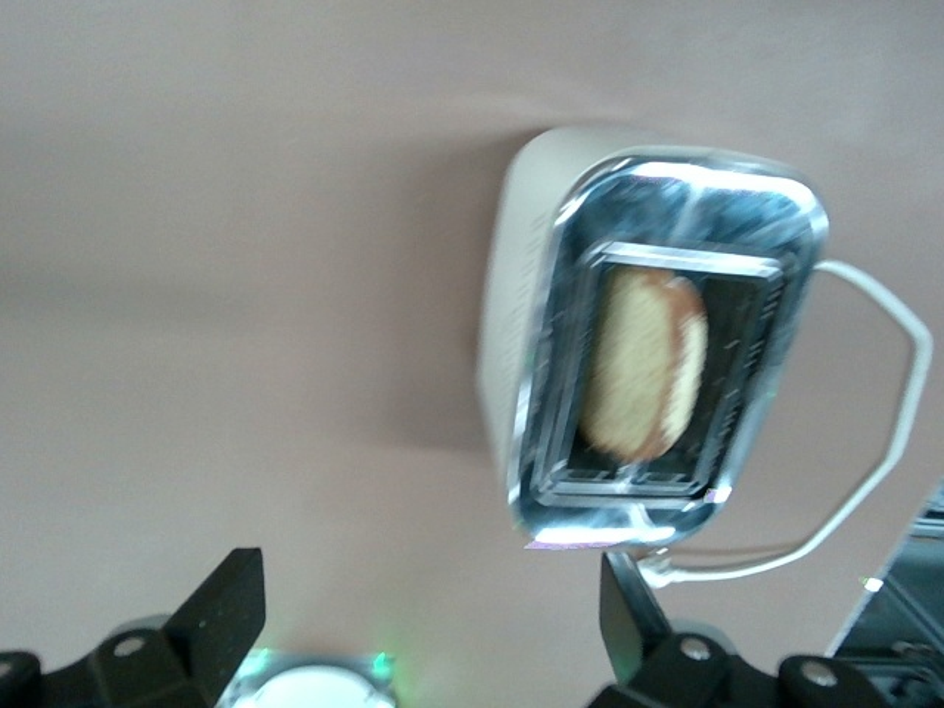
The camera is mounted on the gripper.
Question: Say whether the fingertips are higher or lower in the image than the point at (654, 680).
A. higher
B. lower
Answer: A

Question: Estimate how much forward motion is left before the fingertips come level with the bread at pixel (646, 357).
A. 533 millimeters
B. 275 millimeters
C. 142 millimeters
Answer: C

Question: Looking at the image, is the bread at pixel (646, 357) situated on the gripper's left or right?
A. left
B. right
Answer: B

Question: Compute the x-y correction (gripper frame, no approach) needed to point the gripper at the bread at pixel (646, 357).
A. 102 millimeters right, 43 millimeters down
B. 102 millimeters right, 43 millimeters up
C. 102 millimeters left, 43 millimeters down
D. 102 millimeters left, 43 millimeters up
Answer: B

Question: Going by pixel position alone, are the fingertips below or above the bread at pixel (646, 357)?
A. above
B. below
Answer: B

